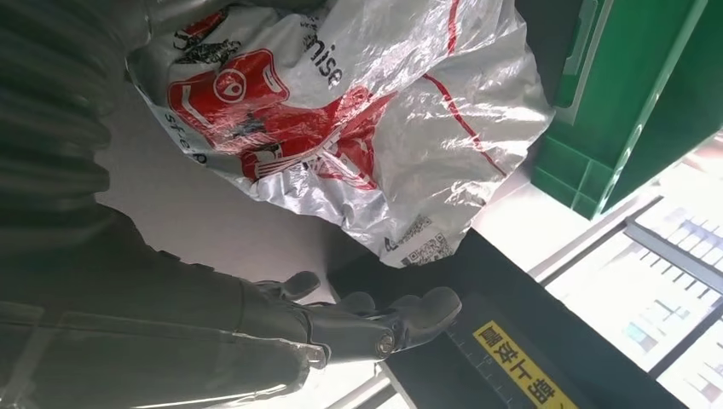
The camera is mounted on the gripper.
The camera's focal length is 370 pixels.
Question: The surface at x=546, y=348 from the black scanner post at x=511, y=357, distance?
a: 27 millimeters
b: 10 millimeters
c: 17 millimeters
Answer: a: 27 millimeters

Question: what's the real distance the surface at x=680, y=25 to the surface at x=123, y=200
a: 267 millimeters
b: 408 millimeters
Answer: b: 408 millimeters

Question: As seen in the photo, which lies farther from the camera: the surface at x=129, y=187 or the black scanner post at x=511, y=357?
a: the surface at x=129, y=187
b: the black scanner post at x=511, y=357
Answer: b: the black scanner post at x=511, y=357

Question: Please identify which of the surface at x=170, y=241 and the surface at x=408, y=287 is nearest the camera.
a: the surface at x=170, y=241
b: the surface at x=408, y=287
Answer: a: the surface at x=170, y=241

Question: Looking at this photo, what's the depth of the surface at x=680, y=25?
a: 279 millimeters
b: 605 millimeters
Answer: a: 279 millimeters

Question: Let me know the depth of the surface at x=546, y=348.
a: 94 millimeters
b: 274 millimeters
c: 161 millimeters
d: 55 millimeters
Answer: b: 274 millimeters

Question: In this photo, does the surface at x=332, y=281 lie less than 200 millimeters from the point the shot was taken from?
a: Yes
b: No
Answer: b: No

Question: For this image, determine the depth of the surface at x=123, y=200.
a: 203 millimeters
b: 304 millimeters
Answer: a: 203 millimeters

